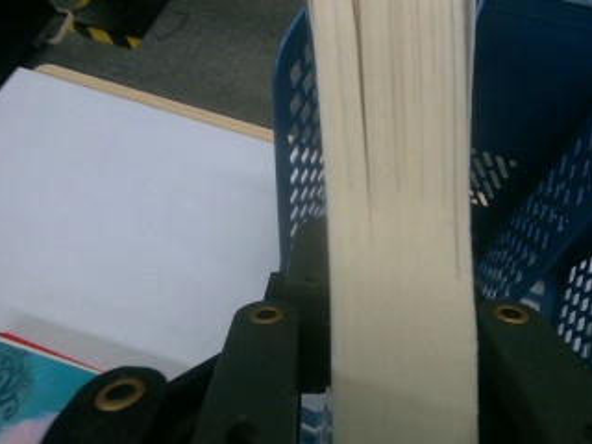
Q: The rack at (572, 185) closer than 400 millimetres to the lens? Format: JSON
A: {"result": true}
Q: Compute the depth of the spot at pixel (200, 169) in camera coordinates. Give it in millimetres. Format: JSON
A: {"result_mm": 503}
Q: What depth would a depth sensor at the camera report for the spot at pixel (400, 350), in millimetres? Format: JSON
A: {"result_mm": 67}
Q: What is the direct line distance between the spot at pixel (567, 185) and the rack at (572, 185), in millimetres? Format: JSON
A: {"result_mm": 10}
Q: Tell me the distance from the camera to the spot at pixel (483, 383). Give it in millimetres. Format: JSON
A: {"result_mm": 67}
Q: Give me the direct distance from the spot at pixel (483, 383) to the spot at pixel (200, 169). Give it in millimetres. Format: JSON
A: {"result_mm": 469}
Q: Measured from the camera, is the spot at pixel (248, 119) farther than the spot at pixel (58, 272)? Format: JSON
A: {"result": true}
